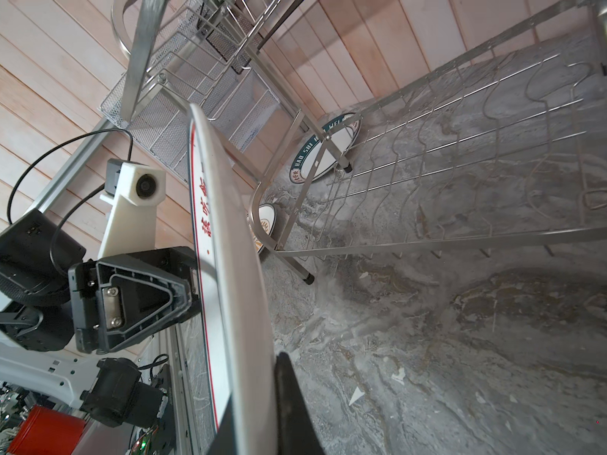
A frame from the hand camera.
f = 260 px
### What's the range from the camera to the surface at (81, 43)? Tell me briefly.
Close to 21.2 inches.

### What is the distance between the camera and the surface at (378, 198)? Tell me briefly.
About 16.9 inches from the camera.

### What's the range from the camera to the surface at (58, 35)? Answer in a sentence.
It's roughly 20.2 inches from the lens.

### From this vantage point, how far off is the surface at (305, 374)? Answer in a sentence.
It's about 13.0 inches away.

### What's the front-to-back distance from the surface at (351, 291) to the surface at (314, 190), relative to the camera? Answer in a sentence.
I'd say 9.1 inches.

